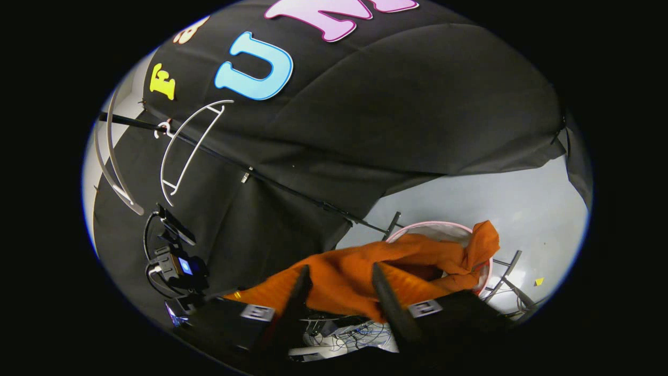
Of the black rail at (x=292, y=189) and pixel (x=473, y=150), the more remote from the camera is the black rail at (x=292, y=189).
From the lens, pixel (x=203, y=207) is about 752 millimeters away.
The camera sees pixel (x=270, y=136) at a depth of 718 millimeters.
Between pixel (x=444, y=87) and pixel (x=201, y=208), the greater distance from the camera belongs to pixel (x=201, y=208).
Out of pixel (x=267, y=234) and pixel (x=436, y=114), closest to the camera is pixel (x=436, y=114).
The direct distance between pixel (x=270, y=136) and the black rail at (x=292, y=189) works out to 404 millimeters.
